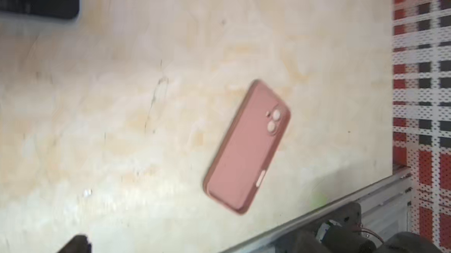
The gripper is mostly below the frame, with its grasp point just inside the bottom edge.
### How far is the case from where the fingertips are? Round it.
around 0.24 m

